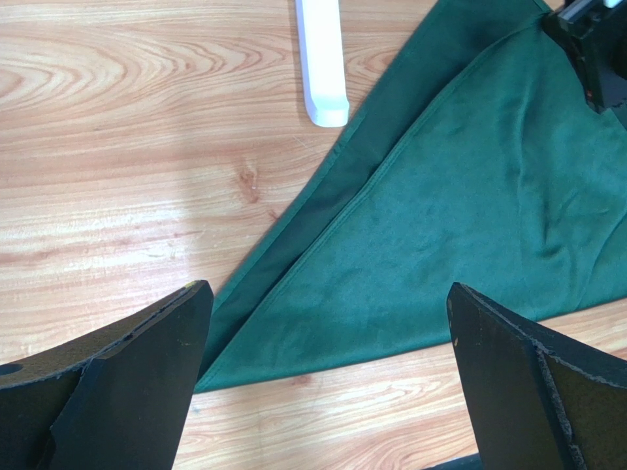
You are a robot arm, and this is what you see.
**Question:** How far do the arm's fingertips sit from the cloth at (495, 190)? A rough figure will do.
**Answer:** 30 cm.

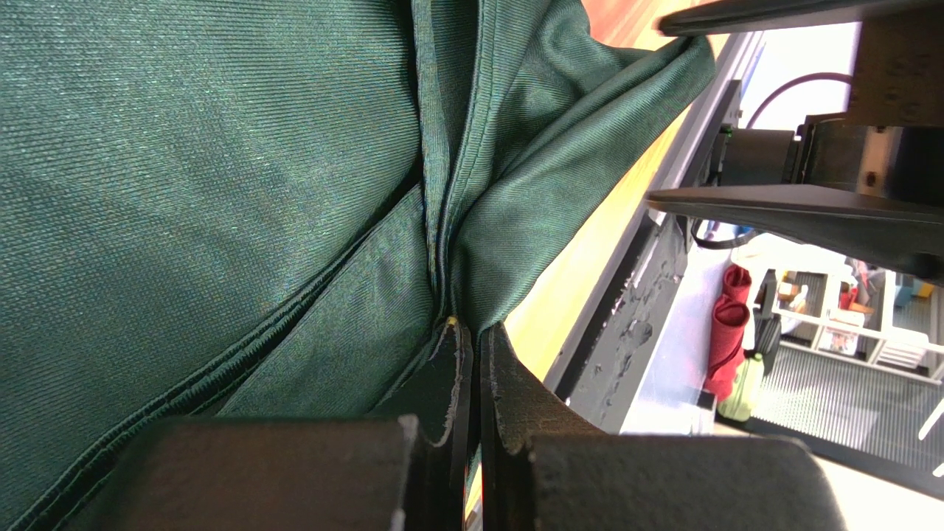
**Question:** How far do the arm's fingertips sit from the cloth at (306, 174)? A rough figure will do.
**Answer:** 7 cm.

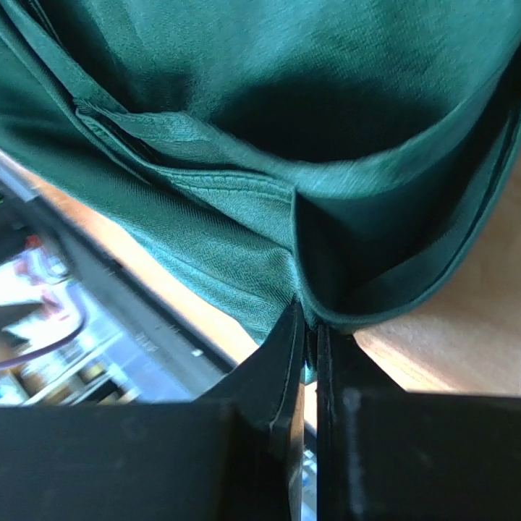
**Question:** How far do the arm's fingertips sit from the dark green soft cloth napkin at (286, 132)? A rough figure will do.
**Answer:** 6 cm.

